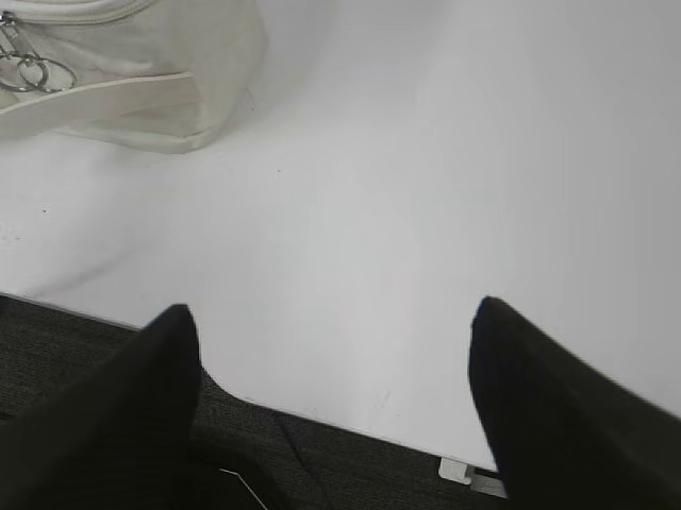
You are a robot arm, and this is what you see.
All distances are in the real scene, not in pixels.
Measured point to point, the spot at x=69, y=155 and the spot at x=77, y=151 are 0.6 centimeters apart.
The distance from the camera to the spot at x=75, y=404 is 7.9 centimeters.
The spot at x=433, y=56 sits 38.7 centimeters from the camera.
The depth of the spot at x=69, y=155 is 36.3 centimeters.
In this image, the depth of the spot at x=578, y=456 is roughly 7.4 centimeters.
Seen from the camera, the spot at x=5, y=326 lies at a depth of 100.3 centimeters.
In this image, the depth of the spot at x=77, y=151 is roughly 36.5 centimeters.
